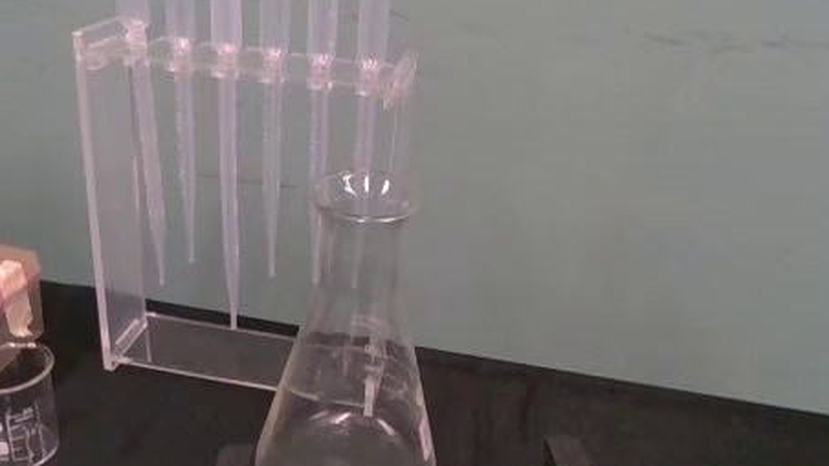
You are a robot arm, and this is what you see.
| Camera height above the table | 27.3 centimetres |
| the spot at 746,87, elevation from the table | 12.1 centimetres |
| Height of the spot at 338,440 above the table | 4.4 centimetres |
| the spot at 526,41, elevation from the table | 13.7 centimetres |
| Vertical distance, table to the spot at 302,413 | 5.5 centimetres |
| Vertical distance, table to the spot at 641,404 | 0.0 centimetres |
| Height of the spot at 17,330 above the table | 1.6 centimetres |
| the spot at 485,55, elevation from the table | 12.2 centimetres |
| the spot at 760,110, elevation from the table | 10.4 centimetres |
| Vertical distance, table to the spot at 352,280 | 11.9 centimetres |
